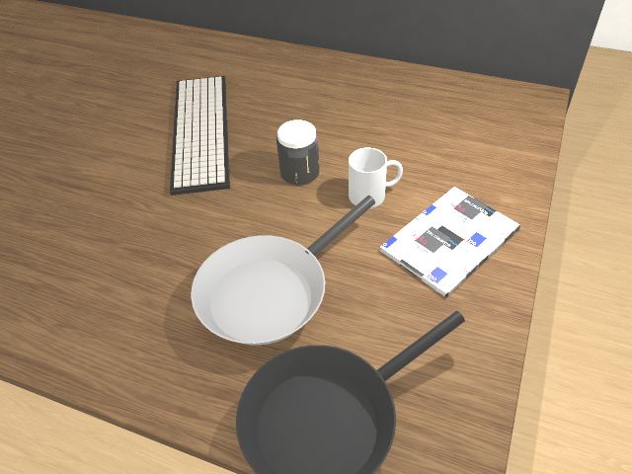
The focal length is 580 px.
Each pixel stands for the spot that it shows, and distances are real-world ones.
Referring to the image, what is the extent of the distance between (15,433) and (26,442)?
0.05 meters

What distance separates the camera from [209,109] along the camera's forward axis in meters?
1.44

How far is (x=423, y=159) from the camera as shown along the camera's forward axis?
130.6 centimetres

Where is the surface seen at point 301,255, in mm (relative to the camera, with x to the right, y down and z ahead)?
(-27, 35, 1091)

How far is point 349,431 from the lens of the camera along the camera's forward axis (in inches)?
34.93

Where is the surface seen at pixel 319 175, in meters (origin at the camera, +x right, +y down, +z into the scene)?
(0.008, -0.138, 1.286)

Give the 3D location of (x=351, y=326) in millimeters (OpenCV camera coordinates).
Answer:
(62, 158, 1018)

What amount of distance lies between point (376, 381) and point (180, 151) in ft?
2.39

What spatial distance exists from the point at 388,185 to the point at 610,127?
5.736 ft

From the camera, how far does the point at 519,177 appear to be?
125.4 centimetres

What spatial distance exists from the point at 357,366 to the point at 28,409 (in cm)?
127.3

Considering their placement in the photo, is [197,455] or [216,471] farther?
[216,471]

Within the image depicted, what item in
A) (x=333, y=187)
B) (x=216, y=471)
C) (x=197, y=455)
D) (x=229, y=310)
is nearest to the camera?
(x=197, y=455)

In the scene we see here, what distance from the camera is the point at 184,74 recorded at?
5.190 feet

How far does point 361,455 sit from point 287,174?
0.61 metres

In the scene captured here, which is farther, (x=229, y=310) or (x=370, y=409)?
(x=229, y=310)

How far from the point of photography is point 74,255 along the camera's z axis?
1157mm

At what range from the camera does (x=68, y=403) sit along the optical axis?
37.47 inches

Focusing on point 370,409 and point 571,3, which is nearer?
point 370,409

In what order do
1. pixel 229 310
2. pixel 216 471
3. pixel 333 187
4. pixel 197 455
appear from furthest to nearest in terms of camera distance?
pixel 216 471 → pixel 333 187 → pixel 229 310 → pixel 197 455

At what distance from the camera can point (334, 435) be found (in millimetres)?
883

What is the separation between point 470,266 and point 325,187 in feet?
1.19

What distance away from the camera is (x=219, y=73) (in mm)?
1578
